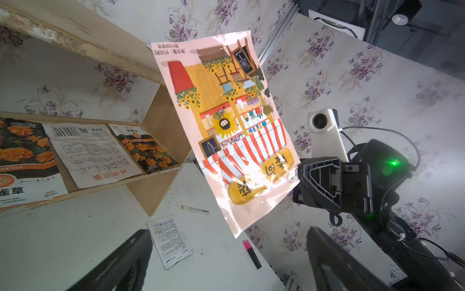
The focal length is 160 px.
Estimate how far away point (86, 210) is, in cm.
44.3
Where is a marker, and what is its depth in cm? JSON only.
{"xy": [251, 254], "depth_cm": 68.1}
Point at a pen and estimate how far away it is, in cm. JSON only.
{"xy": [195, 209], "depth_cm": 68.9}
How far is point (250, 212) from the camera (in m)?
0.173
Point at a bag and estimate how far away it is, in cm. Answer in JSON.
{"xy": [231, 126], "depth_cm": 18.6}
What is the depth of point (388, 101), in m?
0.642
